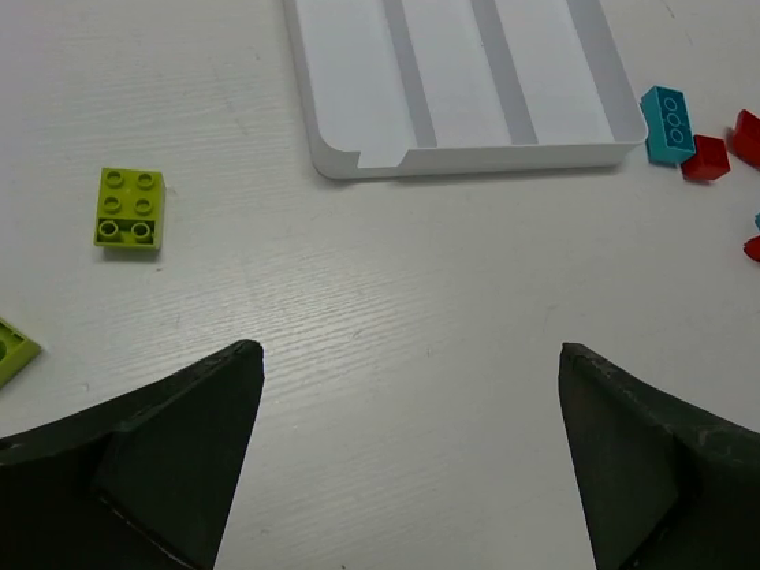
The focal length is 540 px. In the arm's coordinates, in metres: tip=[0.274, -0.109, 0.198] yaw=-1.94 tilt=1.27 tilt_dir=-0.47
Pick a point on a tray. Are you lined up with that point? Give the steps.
Tray: at (479, 157)
Spot straight below the gripper: (316, 432)
Gap right in the picture: about 0.096 m
Gap up in the picture: about 0.193 m
Picture right, in the arm's axes = (cos(yaw), sin(yaw)) = (cos(-1.94), sin(-1.94)) = (-0.361, -0.933)
Picture up, in the arm's axes = (-sin(yaw), cos(yaw)) = (0.933, -0.361)
Move = gap right * picture right + gap up * picture up = 0.096 * (-0.361, -0.933) + 0.193 * (0.933, -0.361) = (0.145, -0.159) m
New position = tip + move = (0.274, -0.109) + (0.145, -0.159) = (0.419, -0.268) m
Distance to move = sqrt(0.145^2 + (-0.159)^2) = 0.215 m
Lined up (within 0.02 m)? 0.215 >= 0.02, so no
